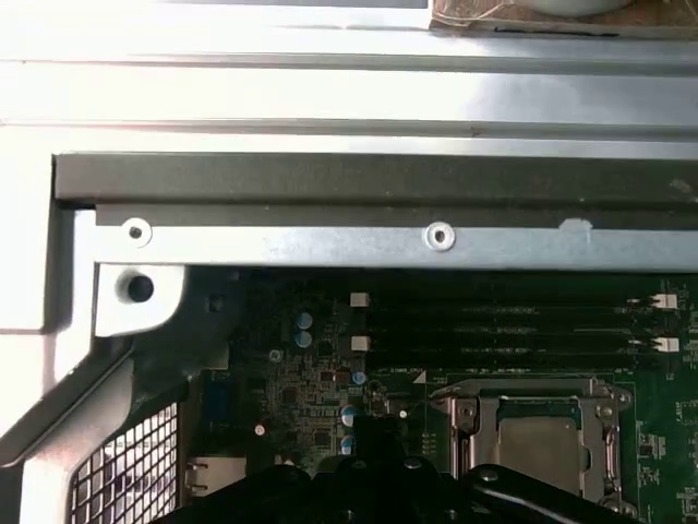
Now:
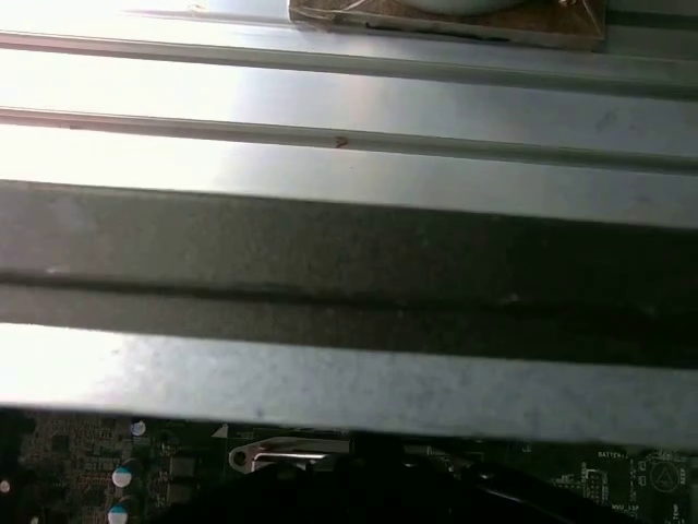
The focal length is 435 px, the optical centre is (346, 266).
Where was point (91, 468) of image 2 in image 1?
[315, 415]
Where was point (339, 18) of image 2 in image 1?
[473, 24]
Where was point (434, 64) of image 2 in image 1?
[554, 61]
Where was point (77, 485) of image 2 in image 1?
[306, 429]
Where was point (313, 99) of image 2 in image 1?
[453, 97]
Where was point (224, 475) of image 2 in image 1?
[426, 414]
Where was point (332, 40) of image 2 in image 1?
[464, 44]
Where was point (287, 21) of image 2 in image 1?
[425, 29]
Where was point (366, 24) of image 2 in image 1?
[495, 28]
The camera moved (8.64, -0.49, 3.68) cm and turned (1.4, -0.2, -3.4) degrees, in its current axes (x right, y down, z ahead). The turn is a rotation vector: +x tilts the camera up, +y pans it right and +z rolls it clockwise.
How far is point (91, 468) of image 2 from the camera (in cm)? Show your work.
Match in image 1: (315, 415)
Lens distortion: small
With the camera's turn undone = (315, 415) rotated by (-1.4, 0.2, 3.4) degrees = (307, 425)
Shift in x = 307 - 91 = 216 px
Pixels from centre = 307 - 346 = -39 px
Depth = (focal length · move right - pixels from centre · move ahead) / shift = (435 · 8.64 - (-39) · 3.68) / 216 = (3758.4 - (-143.52)) / 216 = 3901.92 / 216 = 18.1 cm
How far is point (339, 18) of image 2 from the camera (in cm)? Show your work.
Match in image 1: (473, 24)
Lens distortion: small
With the camera's turn undone = (473, 24) rotated by (-1.4, 0.2, 3.4) degrees = (487, 45)
Shift in x = 487 - 339 = 148 px
Pixels from centre = 487 - 346 = 141 px
Depth = (focal length · move right - pixels from centre · move ahead) / shift = (435 · 8.64 - 141 · 3.68) / 148 = (3758.4 - 518.88) / 148 = 3239.52 / 148 = 21.9 cm
